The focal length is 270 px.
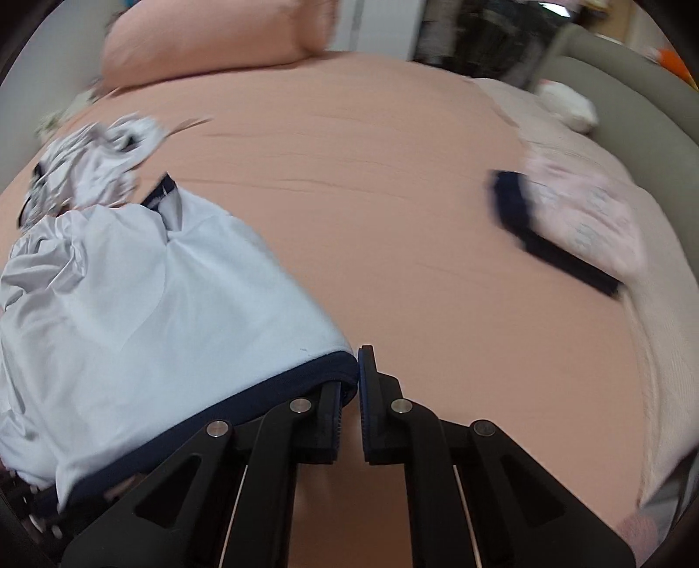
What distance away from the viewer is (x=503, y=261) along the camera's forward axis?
209 mm

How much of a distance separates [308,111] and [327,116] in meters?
0.034

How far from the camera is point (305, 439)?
0.066m

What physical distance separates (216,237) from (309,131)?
22.2 centimetres

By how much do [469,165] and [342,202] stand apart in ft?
0.670

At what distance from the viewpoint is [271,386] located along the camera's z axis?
0.097m

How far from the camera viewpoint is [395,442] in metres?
0.064

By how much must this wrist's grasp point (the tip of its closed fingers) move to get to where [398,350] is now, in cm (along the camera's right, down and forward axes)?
(2.8, 0.0, 2.5)

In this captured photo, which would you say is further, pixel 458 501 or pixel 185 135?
pixel 185 135

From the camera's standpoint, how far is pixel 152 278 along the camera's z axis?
5.30 inches

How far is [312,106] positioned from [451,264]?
34.6 centimetres

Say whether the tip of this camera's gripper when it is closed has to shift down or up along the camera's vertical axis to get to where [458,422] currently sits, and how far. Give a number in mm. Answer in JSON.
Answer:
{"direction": "down", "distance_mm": 41}

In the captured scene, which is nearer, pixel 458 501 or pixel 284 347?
pixel 458 501

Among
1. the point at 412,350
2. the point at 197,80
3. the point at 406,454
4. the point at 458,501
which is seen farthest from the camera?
the point at 197,80

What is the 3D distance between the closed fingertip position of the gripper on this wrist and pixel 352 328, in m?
0.032

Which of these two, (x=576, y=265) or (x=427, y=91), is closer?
(x=576, y=265)

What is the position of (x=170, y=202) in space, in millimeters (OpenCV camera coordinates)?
(-137, -66, 166)

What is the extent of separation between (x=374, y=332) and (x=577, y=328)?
0.197 meters

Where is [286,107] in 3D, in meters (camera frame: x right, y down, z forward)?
(-0.098, -0.287, 0.347)

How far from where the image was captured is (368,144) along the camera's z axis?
0.292m

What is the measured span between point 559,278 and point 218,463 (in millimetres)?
299

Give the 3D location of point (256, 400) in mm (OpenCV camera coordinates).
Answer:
(-36, 44, 95)

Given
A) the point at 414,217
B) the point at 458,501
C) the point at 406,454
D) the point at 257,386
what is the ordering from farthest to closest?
the point at 414,217 > the point at 257,386 > the point at 406,454 > the point at 458,501

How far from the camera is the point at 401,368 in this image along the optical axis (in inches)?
5.84

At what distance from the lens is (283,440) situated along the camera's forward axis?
61 millimetres

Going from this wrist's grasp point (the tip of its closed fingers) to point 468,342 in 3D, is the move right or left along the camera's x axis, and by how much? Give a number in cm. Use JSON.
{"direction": "right", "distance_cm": 7.7}

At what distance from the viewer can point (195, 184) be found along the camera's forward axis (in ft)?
0.720
